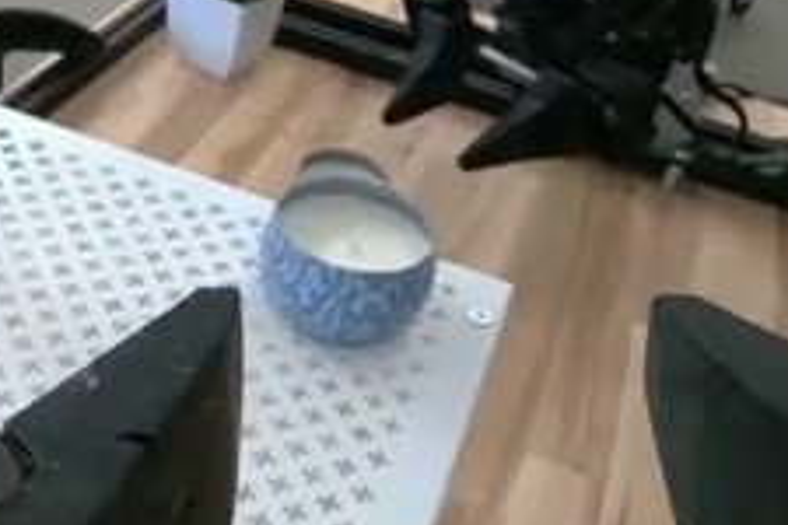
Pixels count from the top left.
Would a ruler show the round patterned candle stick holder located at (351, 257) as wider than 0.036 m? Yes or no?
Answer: yes
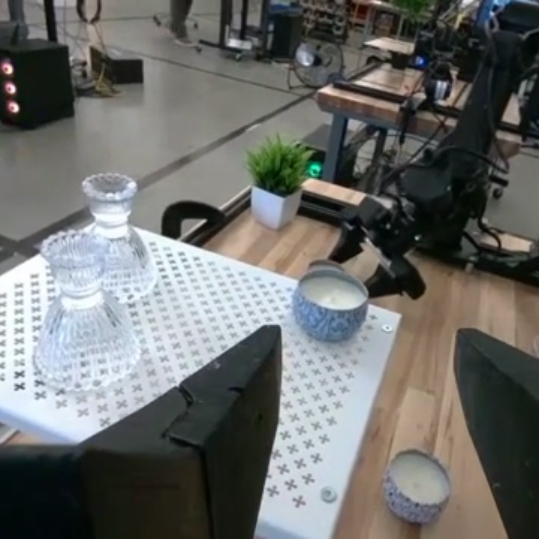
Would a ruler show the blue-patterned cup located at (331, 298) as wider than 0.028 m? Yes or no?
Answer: yes
